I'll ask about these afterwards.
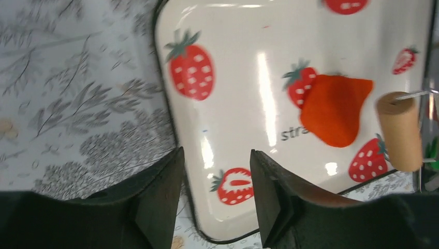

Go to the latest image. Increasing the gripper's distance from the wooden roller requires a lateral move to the left.
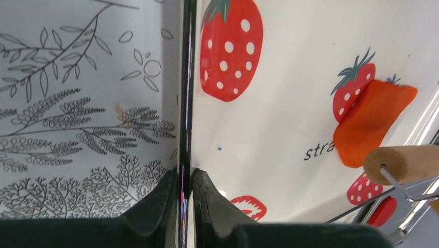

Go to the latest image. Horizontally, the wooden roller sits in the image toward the right.
